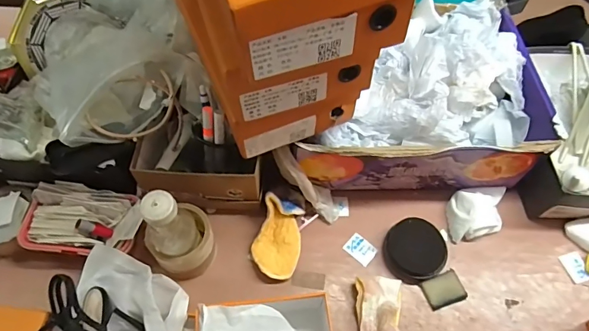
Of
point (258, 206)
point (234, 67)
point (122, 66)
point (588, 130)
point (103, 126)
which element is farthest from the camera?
point (588, 130)

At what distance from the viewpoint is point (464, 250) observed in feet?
2.145

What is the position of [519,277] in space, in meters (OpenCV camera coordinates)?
(0.345, 0.171, 0.636)

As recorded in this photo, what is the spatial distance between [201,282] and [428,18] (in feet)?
1.925

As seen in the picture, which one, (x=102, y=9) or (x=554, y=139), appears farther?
(x=102, y=9)

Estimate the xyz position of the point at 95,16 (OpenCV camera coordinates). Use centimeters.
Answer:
(-33.0, -24.6, 68.8)

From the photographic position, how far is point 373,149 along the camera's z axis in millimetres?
587

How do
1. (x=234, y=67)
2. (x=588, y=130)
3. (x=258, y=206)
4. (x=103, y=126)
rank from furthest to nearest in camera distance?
1. (x=588, y=130)
2. (x=258, y=206)
3. (x=103, y=126)
4. (x=234, y=67)

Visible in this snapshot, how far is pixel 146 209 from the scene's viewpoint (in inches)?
18.70

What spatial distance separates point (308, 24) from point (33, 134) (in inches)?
18.39

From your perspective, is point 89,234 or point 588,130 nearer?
point 89,234

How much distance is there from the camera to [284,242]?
0.642m

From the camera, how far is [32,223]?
0.603 metres

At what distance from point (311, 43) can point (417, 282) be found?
41.5 cm

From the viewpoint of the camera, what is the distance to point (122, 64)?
0.534 meters

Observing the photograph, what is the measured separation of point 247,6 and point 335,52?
10.8cm

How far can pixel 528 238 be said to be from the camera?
2.194ft

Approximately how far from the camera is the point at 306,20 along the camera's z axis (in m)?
0.357

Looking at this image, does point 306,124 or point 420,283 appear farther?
point 420,283

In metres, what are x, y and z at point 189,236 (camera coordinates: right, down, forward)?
(-0.140, 0.095, 0.551)

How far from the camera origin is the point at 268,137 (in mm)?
540

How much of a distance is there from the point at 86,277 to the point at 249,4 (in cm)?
42.6

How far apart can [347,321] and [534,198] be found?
14.74 inches
